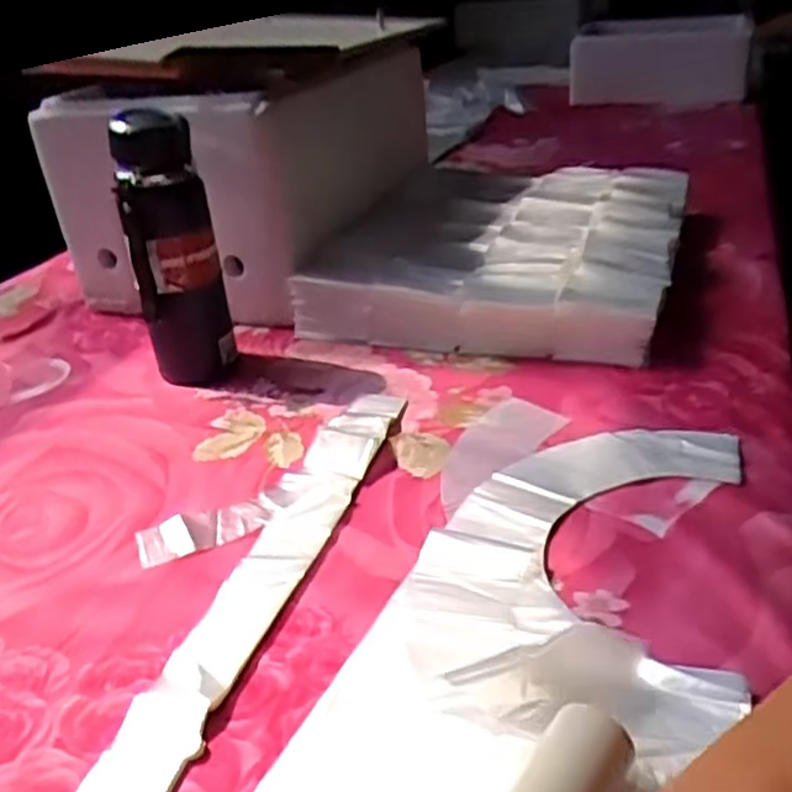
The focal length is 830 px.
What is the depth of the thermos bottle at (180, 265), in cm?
74.7
